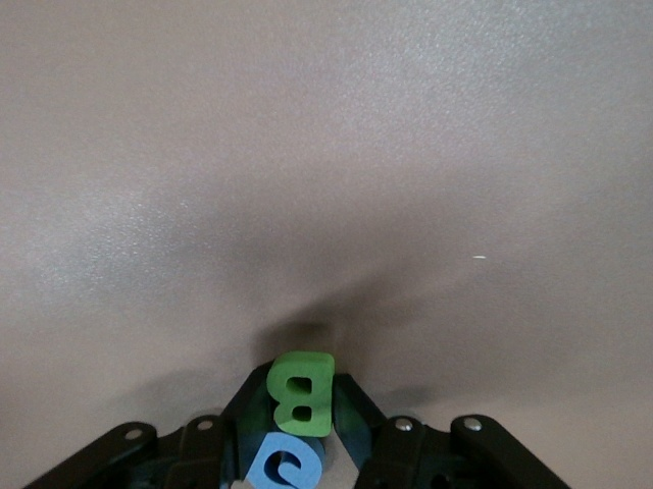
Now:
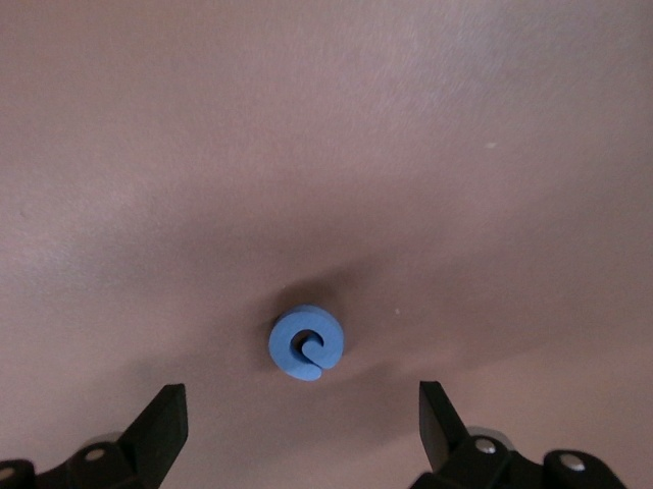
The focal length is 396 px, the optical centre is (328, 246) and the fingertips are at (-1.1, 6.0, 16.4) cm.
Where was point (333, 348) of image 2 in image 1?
[311, 471]
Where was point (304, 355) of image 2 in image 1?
[280, 475]
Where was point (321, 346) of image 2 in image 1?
[298, 468]
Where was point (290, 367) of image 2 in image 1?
[266, 488]
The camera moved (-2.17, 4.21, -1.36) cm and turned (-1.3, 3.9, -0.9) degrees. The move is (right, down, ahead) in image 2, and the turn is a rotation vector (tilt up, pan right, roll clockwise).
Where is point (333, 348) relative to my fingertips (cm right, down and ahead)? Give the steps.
In image 1: (311, 471)
Lens distortion: small
Without the rotation = (311, 471) rotated by (1.3, -3.9, 0.9) degrees = (281, 460)
Parallax in y = 460 − 348 = 112 px
Pixels from centre = 460 − 246 = 214 px
Depth = (focal length × move down − pixels from centre × move ahead) ÷ parallax = (396 × 4.21 − 214 × (-1.36)) ÷ 112 = (1667.16 − (-291.04)) ÷ 112 = 1958.2 ÷ 112 = 17.5 cm
Right of the camera = (x − centre x) × depth ÷ focal length = (333 − 328) × 17.5 ÷ 396 = 0.2 cm
Down from the camera = (y − centre y) × depth ÷ focal length = (348 − 246) × 17.5 ÷ 396 = 4.5 cm
From the fingertips = (right, down, depth) − fingertips = (0.2, 4.5, 17.5) − (-1.1, 6.0, 16.4) = (1.3, -1.5, 1.1) cm
If I closed now, would that point be between the fingertips? maybe
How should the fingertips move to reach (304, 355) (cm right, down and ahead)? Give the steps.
In image 1: (280, 475)
Lens distortion: small
Without the rotation = (280, 475) rotated by (1.3, -3.9, 0.9) degrees = (250, 465)
Parallax in y = 465 − 355 = 110 px
Pixels from centre = 465 − 246 = 219 px
Depth = (focal length × move down − pixels from centre × move ahead) ÷ parallax = (396 × 4.21 − 219 × (-1.36)) ÷ 110 = (1667.16 − (-297.84)) ÷ 110 = 1965 ÷ 110 = 17.9 cm
Right of the camera = (x − centre x) × depth ÷ focal length = (304 − 328) × 17.9 ÷ 396 = -1.1 cm
Down from the camera = (y − centre y) × depth ÷ focal length = (355 − 246) × 17.9 ÷ 396 = 4.9 cm
From the fingertips = (right, down, depth) − fingertips = (-1.1, 4.9, 17.9) − (-1.1, 6.0, 16.4) = (0.0, -1.1, 1.5) cm
If I closed now, would that point be between the fingertips? no
